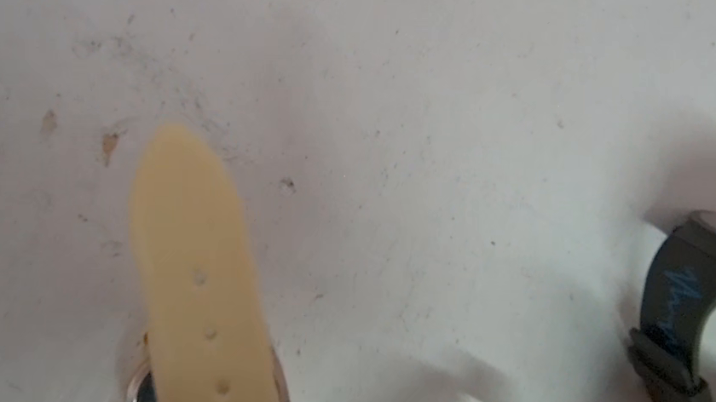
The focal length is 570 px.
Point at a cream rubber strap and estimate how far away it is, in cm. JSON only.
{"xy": [191, 238], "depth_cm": 7.0}
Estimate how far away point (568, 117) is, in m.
0.16
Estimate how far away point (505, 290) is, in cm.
15.3
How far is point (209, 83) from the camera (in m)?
0.13
